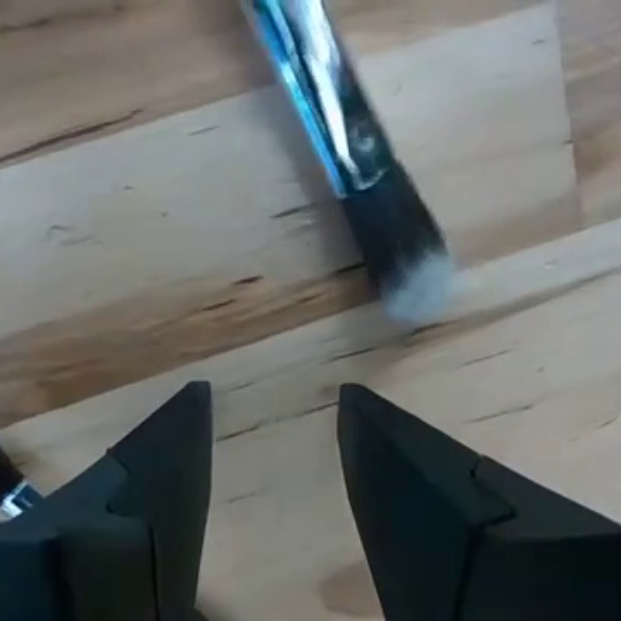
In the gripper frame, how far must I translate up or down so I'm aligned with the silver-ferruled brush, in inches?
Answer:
1.9 inches up
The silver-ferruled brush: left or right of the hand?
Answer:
right
